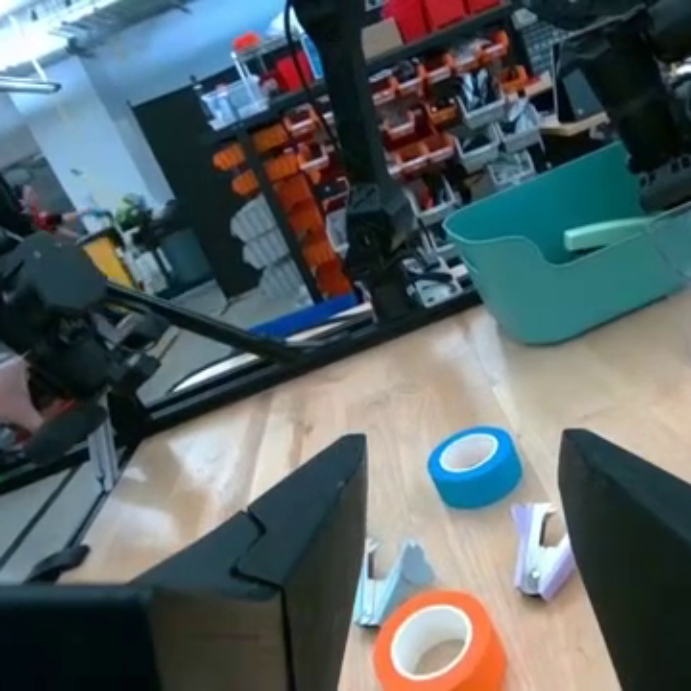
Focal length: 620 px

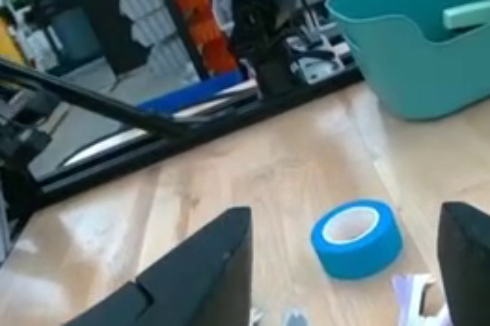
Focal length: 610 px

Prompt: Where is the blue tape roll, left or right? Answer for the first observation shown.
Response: right

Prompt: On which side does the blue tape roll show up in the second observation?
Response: right

